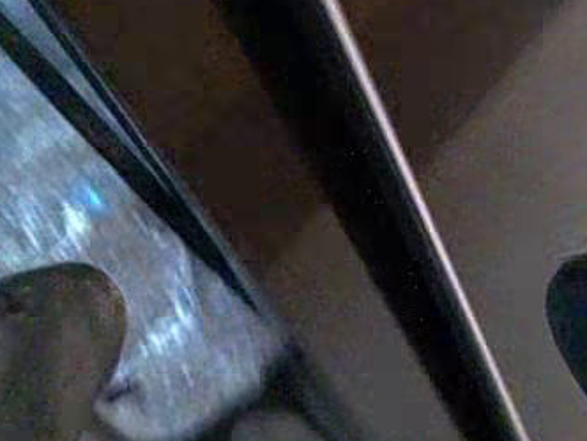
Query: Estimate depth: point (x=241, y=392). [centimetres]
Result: ~33.1 cm
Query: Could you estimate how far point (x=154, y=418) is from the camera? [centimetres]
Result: ~34.0 cm
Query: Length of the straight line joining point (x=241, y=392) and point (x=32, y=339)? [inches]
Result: ~10.3 in
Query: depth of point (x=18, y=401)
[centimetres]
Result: ~7.3 cm
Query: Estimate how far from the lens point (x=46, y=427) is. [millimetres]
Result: ~79 mm
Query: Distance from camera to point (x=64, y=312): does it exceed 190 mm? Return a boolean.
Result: false
